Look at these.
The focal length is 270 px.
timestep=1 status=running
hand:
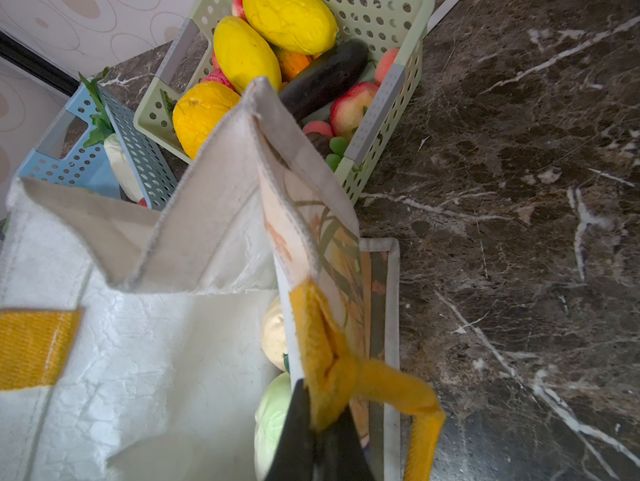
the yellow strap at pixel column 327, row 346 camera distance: 7.5 cm
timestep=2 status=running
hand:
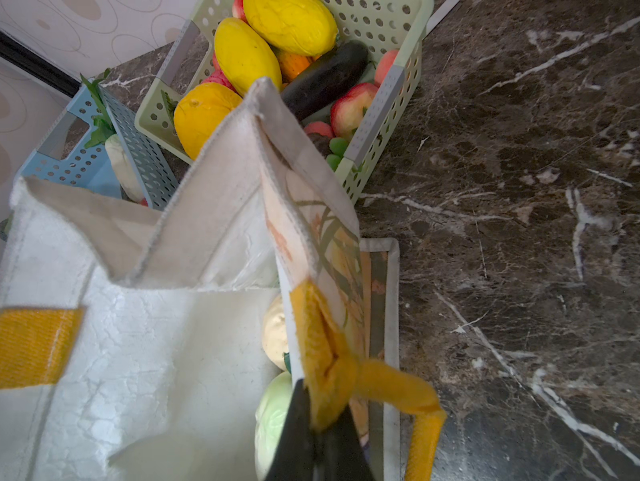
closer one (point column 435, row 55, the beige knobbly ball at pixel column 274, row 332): the beige knobbly ball at pixel column 274, row 332
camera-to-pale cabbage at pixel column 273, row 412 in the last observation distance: 19.7 cm
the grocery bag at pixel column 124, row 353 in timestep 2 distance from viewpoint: 17.5 cm
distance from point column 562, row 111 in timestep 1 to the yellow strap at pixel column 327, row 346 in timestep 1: 29.7 cm
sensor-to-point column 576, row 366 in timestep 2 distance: 20.0 cm
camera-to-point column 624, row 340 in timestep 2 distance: 19.3 cm
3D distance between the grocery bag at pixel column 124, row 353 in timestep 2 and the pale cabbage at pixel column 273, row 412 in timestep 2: 10.8 cm
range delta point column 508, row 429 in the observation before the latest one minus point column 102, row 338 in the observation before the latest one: 4.0 cm
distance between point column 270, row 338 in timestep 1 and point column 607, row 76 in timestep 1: 35.5 cm
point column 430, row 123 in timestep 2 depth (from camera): 27.9 cm
